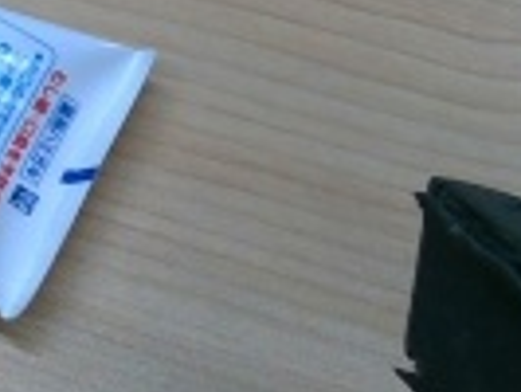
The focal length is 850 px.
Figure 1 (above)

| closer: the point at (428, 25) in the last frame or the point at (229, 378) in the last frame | the point at (229, 378) in the last frame |
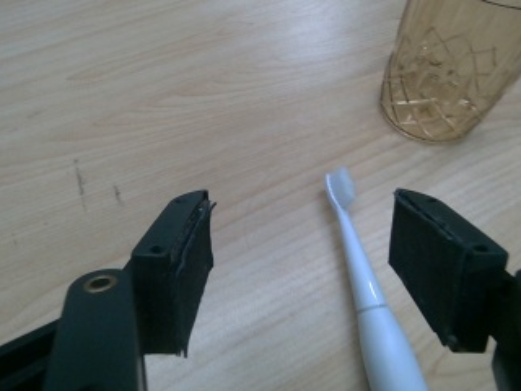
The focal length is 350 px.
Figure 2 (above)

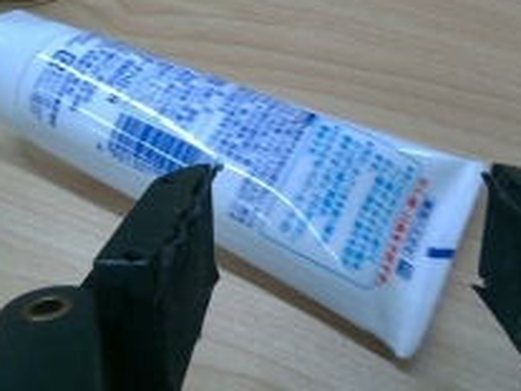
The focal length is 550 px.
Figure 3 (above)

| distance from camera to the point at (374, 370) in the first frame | 147 mm |
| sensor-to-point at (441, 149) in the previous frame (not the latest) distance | 237 mm |
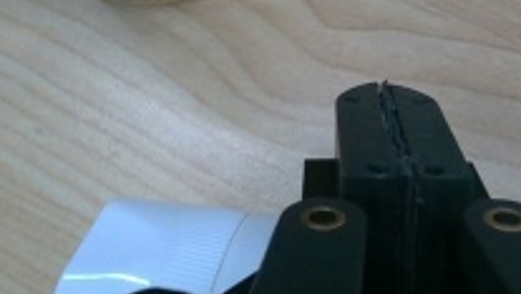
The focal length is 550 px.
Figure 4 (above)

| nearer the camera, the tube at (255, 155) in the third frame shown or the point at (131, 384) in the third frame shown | the point at (131, 384) in the third frame shown |
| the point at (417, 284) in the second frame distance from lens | 88 mm |
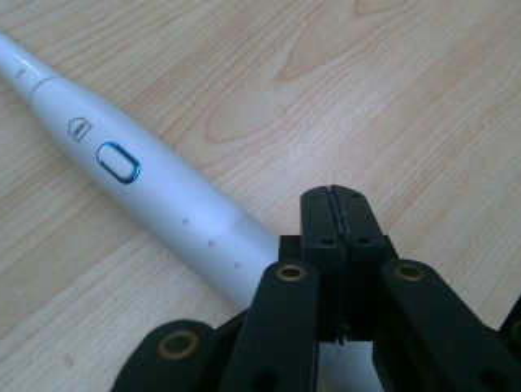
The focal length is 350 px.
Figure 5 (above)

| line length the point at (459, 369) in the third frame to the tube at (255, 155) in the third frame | 75 mm |
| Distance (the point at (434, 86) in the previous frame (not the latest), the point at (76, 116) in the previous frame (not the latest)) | 94 mm |
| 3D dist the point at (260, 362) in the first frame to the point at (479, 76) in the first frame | 79 mm |
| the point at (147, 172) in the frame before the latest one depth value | 142 mm |
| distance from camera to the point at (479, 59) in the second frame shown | 176 mm |
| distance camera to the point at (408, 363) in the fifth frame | 63 mm |
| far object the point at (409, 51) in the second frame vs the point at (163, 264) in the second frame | the point at (409, 51) in the second frame |
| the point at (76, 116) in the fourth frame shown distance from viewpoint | 153 mm |
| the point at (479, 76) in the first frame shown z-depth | 185 mm |
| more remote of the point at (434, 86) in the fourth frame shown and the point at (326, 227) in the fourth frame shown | the point at (434, 86) in the fourth frame shown |
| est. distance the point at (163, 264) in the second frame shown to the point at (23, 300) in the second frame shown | 169 mm |
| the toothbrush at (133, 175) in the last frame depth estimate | 122 mm |
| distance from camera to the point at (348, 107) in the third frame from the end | 183 mm |
